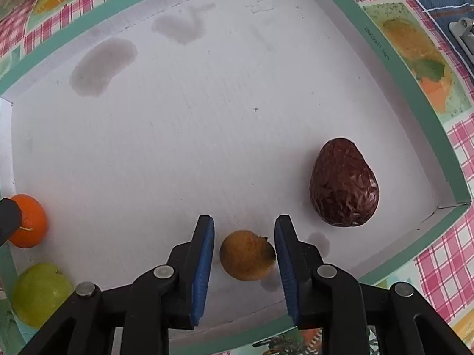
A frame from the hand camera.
Planning a pinch grasp on the small yellow-brown fruit: how wide is it? Tell me briefly.
Answer:
The small yellow-brown fruit: about 2.8 centimeters.
How far does the small yellow-brown fruit seen at [246, 255] sit from the tray seen at [308, 21]? Answer in a sentence.
Answer:
It comes to 16.1 centimeters.
